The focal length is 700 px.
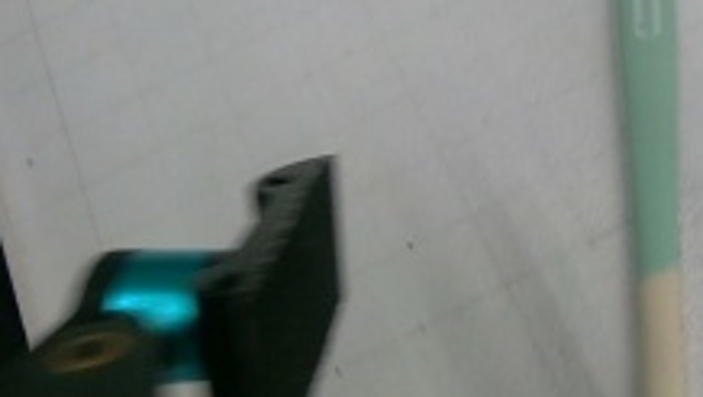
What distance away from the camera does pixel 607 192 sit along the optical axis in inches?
6.83

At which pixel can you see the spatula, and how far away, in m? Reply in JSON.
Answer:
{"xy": [653, 230], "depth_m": 0.164}

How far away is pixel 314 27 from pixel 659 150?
0.105 meters

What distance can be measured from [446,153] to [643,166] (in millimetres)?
52

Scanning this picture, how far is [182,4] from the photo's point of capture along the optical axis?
224 millimetres

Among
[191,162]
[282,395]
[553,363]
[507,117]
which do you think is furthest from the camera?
[191,162]

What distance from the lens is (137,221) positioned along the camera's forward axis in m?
0.206

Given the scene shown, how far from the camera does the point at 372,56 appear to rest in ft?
0.663

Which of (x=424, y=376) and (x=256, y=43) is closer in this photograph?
(x=424, y=376)

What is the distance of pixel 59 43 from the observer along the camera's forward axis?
0.231 meters

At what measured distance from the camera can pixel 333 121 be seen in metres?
0.200

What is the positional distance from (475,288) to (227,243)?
68 mm

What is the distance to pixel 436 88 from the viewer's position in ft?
0.637

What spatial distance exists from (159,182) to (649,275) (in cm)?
13.5

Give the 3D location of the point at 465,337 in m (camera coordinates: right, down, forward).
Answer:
(0.029, 0.035, 0.173)

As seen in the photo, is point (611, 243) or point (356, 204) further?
point (356, 204)

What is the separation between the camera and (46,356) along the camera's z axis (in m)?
0.072

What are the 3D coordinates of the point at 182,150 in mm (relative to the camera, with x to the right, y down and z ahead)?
(-47, -14, 209)
